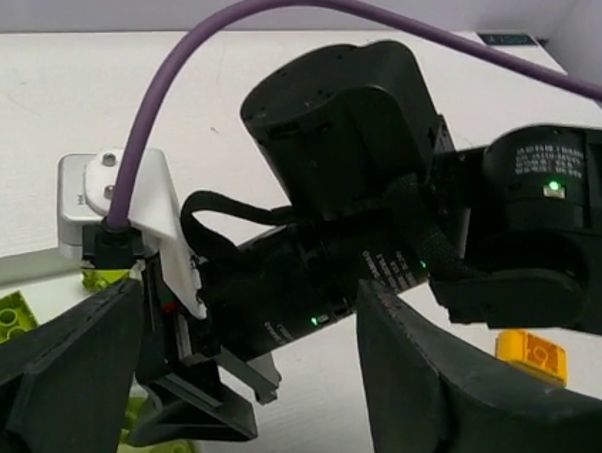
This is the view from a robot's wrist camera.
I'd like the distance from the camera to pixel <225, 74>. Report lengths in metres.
0.641 meters
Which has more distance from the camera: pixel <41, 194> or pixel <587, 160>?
Pixel <41, 194>
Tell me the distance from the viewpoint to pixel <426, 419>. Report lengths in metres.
0.086 meters
